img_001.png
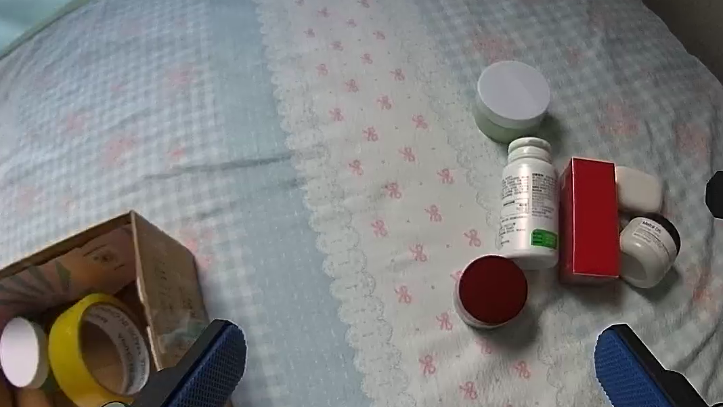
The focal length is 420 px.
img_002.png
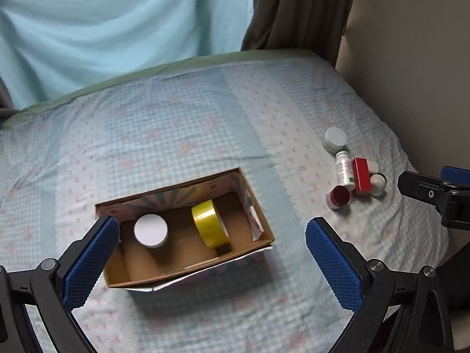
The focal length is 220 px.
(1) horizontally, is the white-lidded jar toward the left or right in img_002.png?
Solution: Left
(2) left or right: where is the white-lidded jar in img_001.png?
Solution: Right
